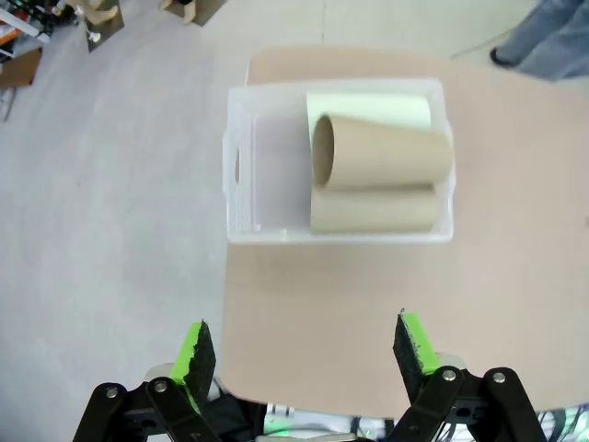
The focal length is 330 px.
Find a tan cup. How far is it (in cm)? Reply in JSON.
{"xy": [359, 156], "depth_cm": 32.8}
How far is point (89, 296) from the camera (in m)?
1.582
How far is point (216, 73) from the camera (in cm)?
144.2
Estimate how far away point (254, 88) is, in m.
0.499
